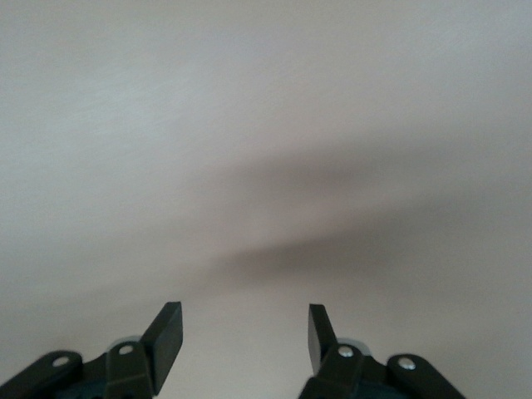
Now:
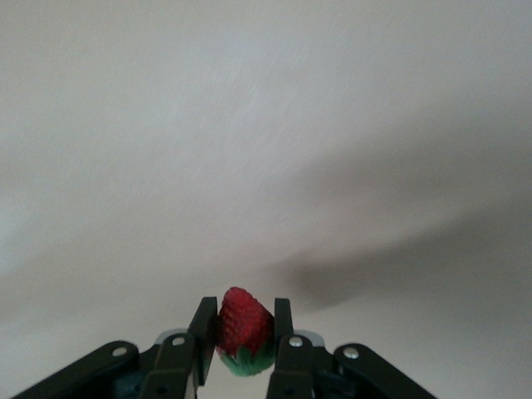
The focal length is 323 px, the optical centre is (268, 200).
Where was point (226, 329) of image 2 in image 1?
moved
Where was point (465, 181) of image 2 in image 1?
[219, 274]
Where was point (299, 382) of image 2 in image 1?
on the gripper
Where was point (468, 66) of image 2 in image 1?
[228, 198]
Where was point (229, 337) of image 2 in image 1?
moved
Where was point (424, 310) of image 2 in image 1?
[184, 359]
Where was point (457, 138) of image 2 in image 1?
[216, 244]
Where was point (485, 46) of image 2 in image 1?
[239, 188]
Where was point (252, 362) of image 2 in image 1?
out of view
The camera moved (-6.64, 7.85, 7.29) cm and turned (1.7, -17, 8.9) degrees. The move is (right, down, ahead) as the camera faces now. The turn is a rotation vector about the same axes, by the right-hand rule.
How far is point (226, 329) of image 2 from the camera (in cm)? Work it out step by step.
Same point in image 1: it moved, so can't triangulate
Depth ≈ 14.4 cm
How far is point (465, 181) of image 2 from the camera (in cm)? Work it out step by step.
Same point in image 1: (219, 274)
Lens distortion: small
Without the rotation = (219, 274) rotated by (-1.7, 17, -8.9) degrees = (328, 284)
Disparity in x = 328 - 465 = -137 px
Pixels from centre = 328 - 268 = 60 px
Depth = (focal length · move right - pixels from centre · move ahead) / disparity = (323 · (-6.64) - 60 · 7.29) / (-137) = (-2144.72 - 437.4) / (-137) = -2582.12 / (-137) = 18.8 cm
